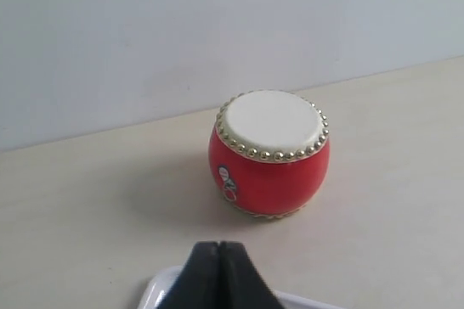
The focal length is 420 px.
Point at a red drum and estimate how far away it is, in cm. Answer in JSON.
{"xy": [269, 142], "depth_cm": 42.3}
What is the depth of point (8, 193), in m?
0.513
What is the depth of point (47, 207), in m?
0.497
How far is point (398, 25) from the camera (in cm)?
66.7
